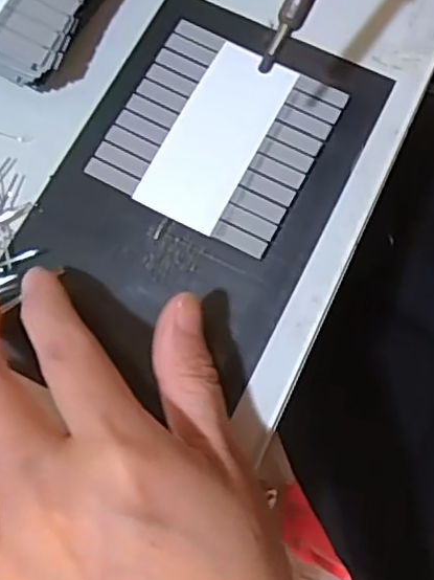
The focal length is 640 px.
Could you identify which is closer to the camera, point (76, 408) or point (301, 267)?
point (76, 408)

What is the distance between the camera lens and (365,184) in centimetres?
25.2

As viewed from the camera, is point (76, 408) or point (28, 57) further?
point (28, 57)

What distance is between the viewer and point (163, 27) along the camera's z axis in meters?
0.273

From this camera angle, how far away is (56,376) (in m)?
0.198

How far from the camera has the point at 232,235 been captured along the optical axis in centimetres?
24.7

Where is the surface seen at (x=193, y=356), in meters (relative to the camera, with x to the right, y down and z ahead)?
(-0.007, 0.022, 0.212)

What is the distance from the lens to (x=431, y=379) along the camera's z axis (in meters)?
0.441

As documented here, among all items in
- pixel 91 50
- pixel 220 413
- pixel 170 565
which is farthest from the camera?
pixel 91 50

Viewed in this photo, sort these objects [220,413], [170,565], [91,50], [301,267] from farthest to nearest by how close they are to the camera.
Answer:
1. [91,50]
2. [301,267]
3. [220,413]
4. [170,565]

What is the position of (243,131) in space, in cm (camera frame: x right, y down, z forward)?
(1.1, -6.4, 25.9)

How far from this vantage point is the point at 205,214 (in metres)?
0.251

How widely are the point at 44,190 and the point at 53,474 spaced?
4.92 inches

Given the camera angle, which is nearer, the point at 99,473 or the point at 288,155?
the point at 99,473

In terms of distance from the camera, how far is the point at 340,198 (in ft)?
0.823

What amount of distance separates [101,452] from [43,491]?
0.059 ft

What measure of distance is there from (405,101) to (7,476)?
0.201 meters

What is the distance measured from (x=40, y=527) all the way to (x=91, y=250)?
109 millimetres

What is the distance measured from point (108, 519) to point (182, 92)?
16.9 cm

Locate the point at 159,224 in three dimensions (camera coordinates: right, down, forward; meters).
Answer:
(-0.021, -0.026, 0.253)

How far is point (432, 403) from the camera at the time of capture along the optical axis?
1.435 feet

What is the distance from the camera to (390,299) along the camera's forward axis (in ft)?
1.497

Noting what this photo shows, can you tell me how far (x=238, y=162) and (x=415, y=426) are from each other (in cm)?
26.5
